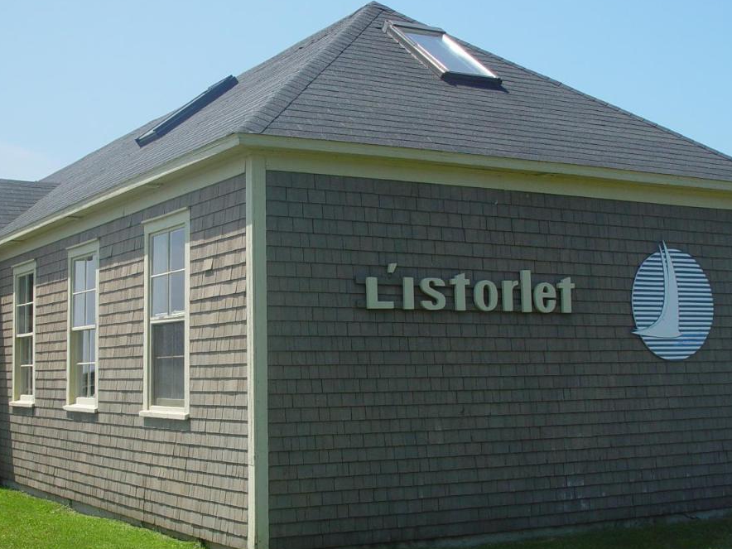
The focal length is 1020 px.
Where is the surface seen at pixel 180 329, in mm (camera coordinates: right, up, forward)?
(-1926, -568, 10538)

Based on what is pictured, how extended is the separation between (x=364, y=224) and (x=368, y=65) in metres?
2.57

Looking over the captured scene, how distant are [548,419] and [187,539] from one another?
3850 millimetres

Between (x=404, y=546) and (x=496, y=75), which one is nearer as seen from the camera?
(x=404, y=546)

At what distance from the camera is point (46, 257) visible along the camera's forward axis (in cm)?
1427

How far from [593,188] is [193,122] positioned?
4877 millimetres

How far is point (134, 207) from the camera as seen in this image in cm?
1157

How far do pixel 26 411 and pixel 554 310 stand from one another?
26.8ft

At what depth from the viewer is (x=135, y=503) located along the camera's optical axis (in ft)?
36.8

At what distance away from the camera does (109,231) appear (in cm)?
1220

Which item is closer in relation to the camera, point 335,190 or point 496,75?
point 335,190

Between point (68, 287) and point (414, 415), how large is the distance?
5841 mm

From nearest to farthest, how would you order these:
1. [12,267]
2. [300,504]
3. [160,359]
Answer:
[300,504] < [160,359] < [12,267]

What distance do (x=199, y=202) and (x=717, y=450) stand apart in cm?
647

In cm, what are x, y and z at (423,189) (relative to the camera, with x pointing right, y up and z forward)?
(56, 83, 1004)

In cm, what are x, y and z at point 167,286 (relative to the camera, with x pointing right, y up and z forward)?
(-212, -13, 1083)

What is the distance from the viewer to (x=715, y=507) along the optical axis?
11613 mm

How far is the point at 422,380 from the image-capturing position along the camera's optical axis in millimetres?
9799

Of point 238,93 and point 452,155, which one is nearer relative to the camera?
point 452,155

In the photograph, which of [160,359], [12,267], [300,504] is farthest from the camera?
[12,267]

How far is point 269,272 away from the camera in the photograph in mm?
9112

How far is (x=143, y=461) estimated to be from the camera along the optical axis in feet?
36.3

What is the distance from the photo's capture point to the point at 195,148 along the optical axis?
964 centimetres
